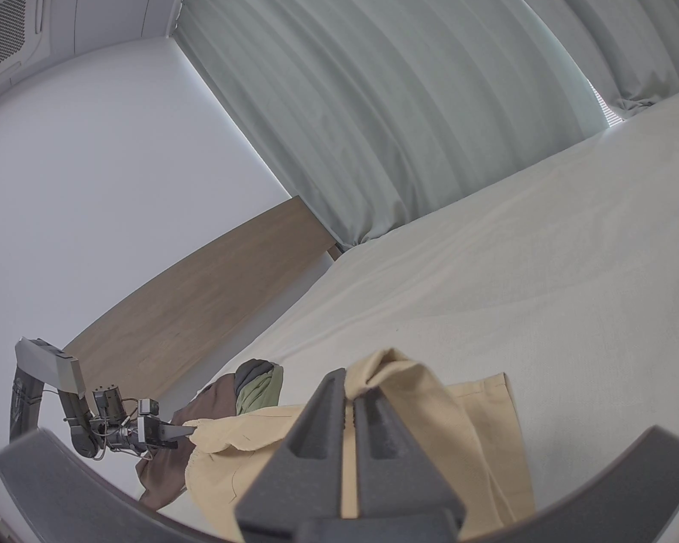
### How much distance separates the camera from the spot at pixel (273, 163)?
Maybe 49.4in.

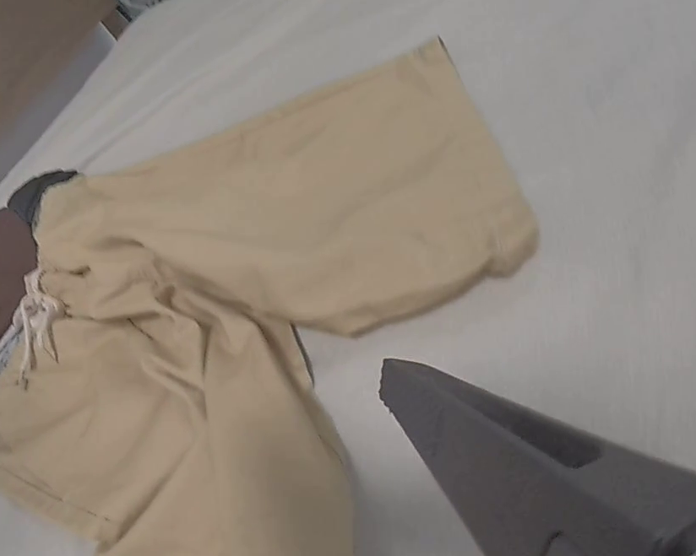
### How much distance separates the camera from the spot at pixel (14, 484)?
Maybe 11.0in.

